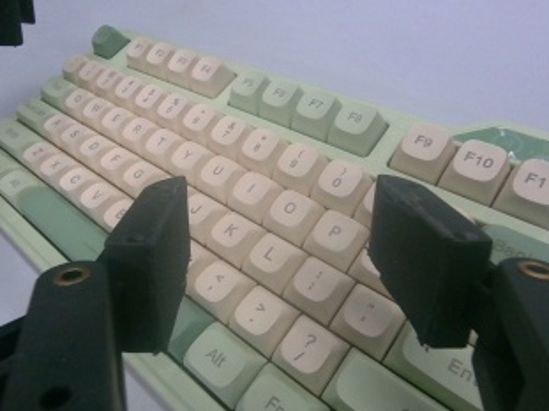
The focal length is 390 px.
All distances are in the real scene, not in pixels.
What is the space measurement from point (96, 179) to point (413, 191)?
14.4 cm

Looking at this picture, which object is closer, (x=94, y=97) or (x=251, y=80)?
(x=251, y=80)

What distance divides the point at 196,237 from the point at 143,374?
0.052 metres

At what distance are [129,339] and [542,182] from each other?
12.7 cm

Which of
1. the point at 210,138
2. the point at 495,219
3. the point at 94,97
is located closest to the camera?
the point at 495,219

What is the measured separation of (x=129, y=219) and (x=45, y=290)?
0.021 meters

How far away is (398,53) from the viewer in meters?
0.236

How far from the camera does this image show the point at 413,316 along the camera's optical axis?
82 mm

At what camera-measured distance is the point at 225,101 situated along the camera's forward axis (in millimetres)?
192

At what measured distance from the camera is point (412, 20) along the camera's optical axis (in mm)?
253

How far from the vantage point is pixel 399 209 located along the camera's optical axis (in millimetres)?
86

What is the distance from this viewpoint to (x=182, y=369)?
124mm

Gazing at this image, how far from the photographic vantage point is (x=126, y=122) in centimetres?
19.1

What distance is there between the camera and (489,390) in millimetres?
67

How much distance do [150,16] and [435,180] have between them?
0.957 feet

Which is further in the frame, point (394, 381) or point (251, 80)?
point (251, 80)

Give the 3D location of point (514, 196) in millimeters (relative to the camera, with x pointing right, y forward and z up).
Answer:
(76, 125, 3)

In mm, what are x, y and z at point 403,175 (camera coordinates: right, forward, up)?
(48, 147, 11)

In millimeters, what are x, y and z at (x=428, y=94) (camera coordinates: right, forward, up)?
(82, 211, 60)

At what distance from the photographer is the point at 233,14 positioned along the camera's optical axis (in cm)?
30.1

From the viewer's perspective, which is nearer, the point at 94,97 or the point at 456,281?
the point at 456,281

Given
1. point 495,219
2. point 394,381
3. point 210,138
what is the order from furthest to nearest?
point 210,138 > point 495,219 > point 394,381

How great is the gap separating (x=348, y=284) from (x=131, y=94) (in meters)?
0.152
